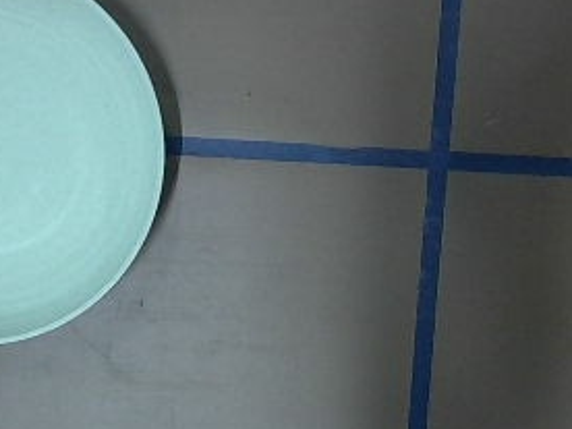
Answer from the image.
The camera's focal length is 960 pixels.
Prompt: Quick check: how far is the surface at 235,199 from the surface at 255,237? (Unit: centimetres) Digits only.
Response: 2.3

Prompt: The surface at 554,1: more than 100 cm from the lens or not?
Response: No.

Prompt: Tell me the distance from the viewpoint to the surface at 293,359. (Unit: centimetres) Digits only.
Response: 51.8

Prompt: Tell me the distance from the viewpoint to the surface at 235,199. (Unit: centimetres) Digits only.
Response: 50.7

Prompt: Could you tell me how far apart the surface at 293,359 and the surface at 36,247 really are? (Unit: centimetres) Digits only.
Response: 15.0

